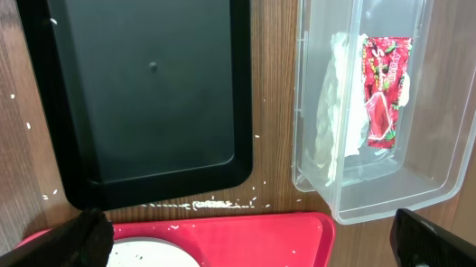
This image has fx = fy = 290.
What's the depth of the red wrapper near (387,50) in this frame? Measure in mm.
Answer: 336 millimetres
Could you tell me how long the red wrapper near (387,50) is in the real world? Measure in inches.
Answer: 5.1 inches
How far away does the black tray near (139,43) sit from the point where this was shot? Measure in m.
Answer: 0.287 metres
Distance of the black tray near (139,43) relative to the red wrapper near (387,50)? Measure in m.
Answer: 0.270 metres
